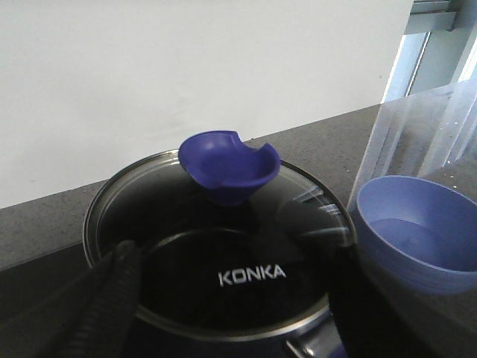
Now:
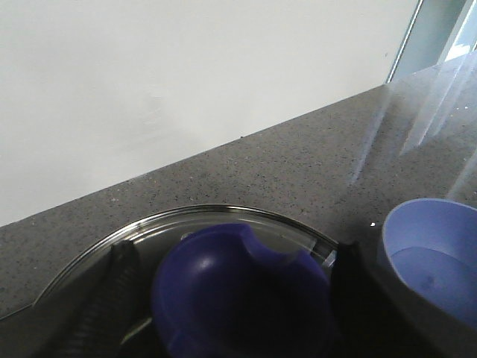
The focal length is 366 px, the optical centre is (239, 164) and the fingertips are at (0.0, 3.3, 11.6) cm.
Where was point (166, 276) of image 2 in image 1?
[186, 147]
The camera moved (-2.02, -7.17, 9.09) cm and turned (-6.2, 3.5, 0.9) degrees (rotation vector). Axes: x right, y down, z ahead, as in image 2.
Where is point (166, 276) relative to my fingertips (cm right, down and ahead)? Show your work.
Same point in image 1: (186, 147)
Lens distortion: small
Without the rotation = (186, 147) rotated by (6.2, -3.5, -0.9) degrees = (162, 108)
Shift in y = 108 − 276 = -168 px
Pixels from centre = 108 − 164 = -56 px
Depth = (focal length × move down − pixels from centre × move ahead) ÷ shift = (366 × (-7.17) − (-56) × 9.09) ÷ (-168) = (-2624.22 − (-509.04)) ÷ (-168) = -2115.18 ÷ (-168) = 12.6 cm
Right of the camera = (x − centre x) × depth ÷ focal length = (166 − 239) × 12.6 ÷ 366 = -2.5 cm
Down from the camera = (y − centre y) × depth ÷ focal length = (276 − 164) × 12.6 ÷ 366 = 3.9 cm
Offset = (right, down, depth) − fingertips = (-2.5, 3.9, 12.6) − (0.0, 3.3, 11.6) = (-2.5, 0.6, 1.0) cm
Between the fingers? maybe
